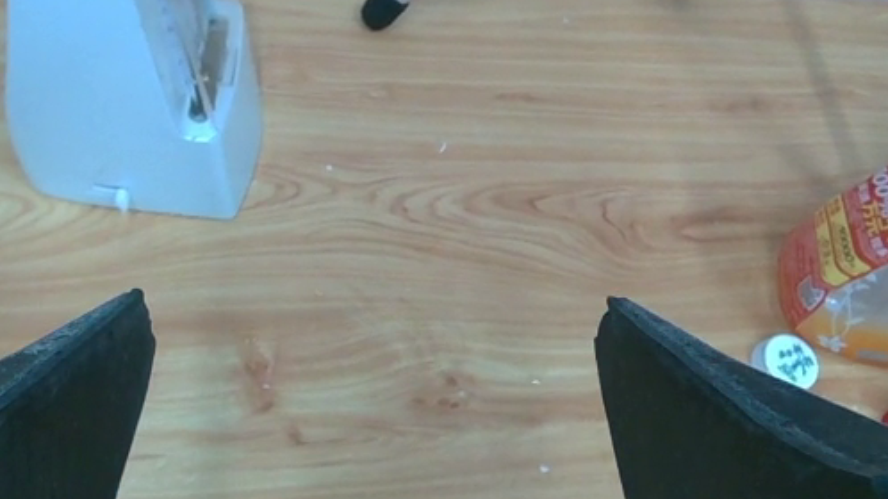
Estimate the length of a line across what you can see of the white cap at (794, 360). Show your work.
Actual size: about 3.2 cm
Edges: (760, 343), (817, 372)
Size in the image = sqrt((817 - 760)^2 + (372 - 343)^2) = 64 px
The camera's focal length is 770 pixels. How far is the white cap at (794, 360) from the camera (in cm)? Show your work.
Distance = focal length * actual size / size in the image = 770 * 3.2 / 64 = 38.5 cm
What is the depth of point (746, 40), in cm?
48.9
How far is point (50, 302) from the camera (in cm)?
35.7
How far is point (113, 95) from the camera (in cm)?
30.8
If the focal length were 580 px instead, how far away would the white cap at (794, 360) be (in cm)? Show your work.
Distance = focal length * actual size / size in the image = 580 * 3.2 / 64 = 29.0 cm
